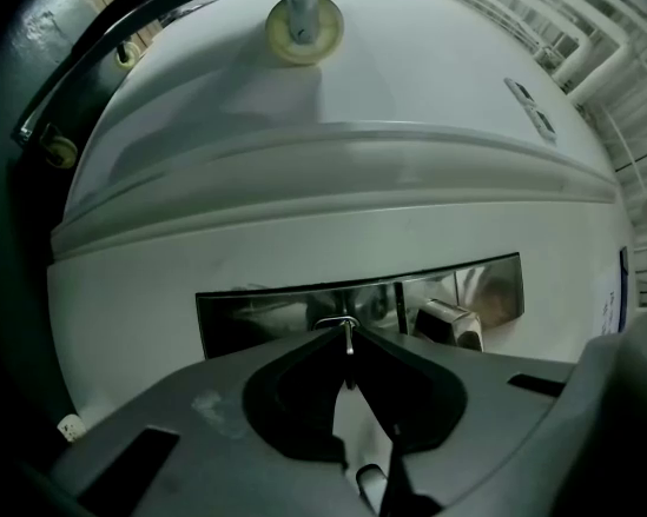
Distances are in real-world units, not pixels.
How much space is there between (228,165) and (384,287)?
20.1cm

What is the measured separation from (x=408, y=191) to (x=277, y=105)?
220 millimetres

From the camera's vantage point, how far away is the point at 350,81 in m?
0.195

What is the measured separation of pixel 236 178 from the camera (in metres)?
0.167

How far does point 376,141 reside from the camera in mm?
163

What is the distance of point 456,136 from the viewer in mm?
153

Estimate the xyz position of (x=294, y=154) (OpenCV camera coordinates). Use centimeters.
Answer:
(-3.3, -10.8, 16.8)

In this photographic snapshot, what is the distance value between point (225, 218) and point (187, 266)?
0.061m

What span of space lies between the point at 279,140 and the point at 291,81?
0.495 ft

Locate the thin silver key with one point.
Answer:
[349, 344]

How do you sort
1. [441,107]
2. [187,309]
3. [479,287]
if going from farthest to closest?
[441,107], [187,309], [479,287]

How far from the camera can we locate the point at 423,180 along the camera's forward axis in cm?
15.3

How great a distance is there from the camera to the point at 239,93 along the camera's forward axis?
21.0 centimetres

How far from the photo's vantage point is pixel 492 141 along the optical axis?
14.8 cm

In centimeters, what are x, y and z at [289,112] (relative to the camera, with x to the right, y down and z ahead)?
(-5.2, -19.6, 19.5)

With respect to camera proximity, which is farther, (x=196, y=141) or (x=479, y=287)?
(x=196, y=141)

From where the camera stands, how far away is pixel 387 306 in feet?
0.421

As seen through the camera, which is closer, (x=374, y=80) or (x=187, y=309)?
(x=187, y=309)

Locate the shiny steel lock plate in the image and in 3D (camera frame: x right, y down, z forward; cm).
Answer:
(258, 311), at (-5.2, 4.3, 14.0)
